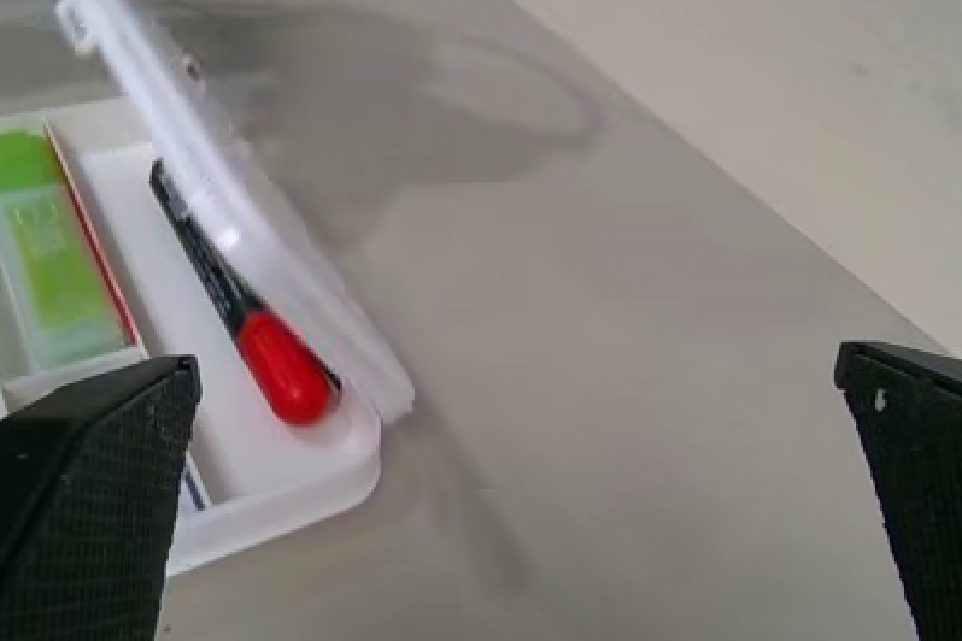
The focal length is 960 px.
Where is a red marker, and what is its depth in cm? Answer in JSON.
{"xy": [285, 369], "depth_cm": 24.0}
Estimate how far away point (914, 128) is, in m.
0.454
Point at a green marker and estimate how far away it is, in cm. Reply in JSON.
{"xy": [61, 297], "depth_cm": 25.3}
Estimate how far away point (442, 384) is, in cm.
28.4
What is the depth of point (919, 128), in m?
0.454
